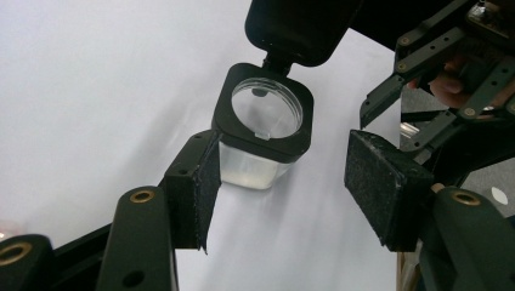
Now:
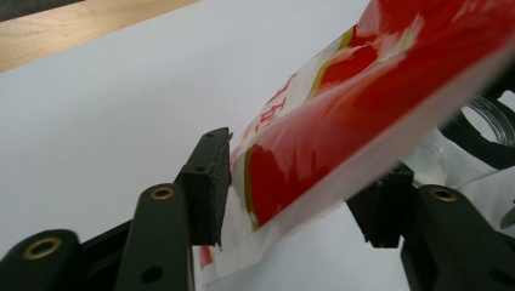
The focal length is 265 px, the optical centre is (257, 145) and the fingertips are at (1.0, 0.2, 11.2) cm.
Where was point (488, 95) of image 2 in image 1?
[275, 73]
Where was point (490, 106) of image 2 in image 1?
[279, 86]
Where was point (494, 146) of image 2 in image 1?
[272, 144]
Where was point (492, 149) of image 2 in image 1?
[272, 146]
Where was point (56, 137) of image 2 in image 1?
out of view
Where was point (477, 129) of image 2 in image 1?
[277, 115]
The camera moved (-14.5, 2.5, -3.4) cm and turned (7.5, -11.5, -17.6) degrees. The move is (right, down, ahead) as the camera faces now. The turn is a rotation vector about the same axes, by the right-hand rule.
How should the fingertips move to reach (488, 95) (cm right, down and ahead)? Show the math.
Same point in image 1: (275, 73)
Lens distortion: small
Without the rotation = (275, 73) rotated by (-7.5, 11.5, 17.6) degrees = (344, 124)
Parallax in x = 344 - 488 = -144 px
Pixels from centre = 344 - 257 = 87 px
Depth = (focal length · move right - pixels from centre · move ahead) / parallax = (265 · (-14.5) - 87 · (-3.4)) / (-144) = (-3842.5 - (-295.8)) / (-144) = -3546.7 / (-144) = 24.6 cm
Right of the camera ≈ 21.8 cm
Down from the camera ≈ -4.8 cm
Offset = (right, down, depth) - fingertips = (21.8, -4.8, 24.6) - (1.0, 0.2, 11.2) = (20.8, -5.0, 13.4) cm
Between the fingers? no
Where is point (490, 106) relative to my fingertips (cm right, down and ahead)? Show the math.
Same point in image 1: (279, 86)
Lens distortion: small
Without the rotation = (279, 86) rotated by (-7.5, 11.5, 17.6) degrees = (345, 137)
Parallax in x = 345 - 490 = -145 px
Pixels from centre = 345 - 257 = 88 px
Depth = (focal length · move right - pixels from centre · move ahead) / parallax = (265 · (-14.5) - 88 · (-3.4)) / (-145) = (-3842.5 - (-299.2)) / (-145) = -3543.3 / (-145) = 24.4 cm
Right of the camera ≈ 21.7 cm
Down from the camera ≈ -3.7 cm
Offset = (right, down, depth) - fingertips = (21.7, -3.7, 24.4) - (1.0, 0.2, 11.2) = (20.7, -3.9, 13.2) cm
Between the fingers? no
